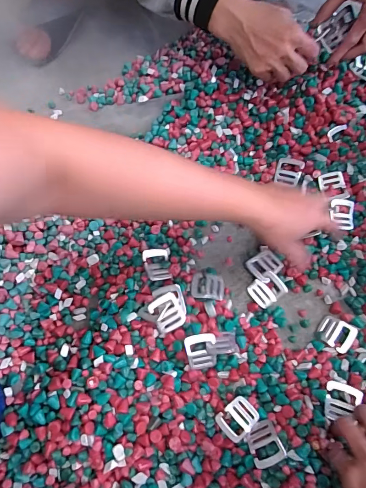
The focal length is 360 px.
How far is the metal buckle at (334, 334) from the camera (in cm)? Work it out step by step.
Endpoints: (320, 322), (353, 344)
Actual span ≈ 5.1 cm
Apparent span = sqrt((353 - 320)^2 + (344 - 322)^2) = 40 px
Depth = focal length * actual span / apparent span = 360 * 5.1 / 40 = 45.9 cm
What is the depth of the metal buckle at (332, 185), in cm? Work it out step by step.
Endpoints: (318, 184), (346, 184)
Actual span ≈ 4.0 cm
Apparent span = 346 - 318 = 28 px
Depth = focal length * actual span / apparent span = 360 * 4.0 / 28 = 51.4 cm
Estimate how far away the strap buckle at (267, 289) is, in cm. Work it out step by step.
Endpoints: (253, 300), (279, 278)
Actual span ≈ 4.7 cm
Apparent span = sqrt((279 - 253)^2 + (300 - 278)^2) = 34 px
Depth = focal length * actual span / apparent span = 360 * 4.7 / 34 = 49.8 cm
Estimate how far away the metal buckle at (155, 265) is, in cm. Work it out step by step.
Endpoints: (156, 248), (156, 281)
Actual span ≈ 4.4 cm
Apparent span = 281 - 248 = 33 px
Depth = focal length * actual span / apparent span = 360 * 4.4 / 33 = 48.0 cm
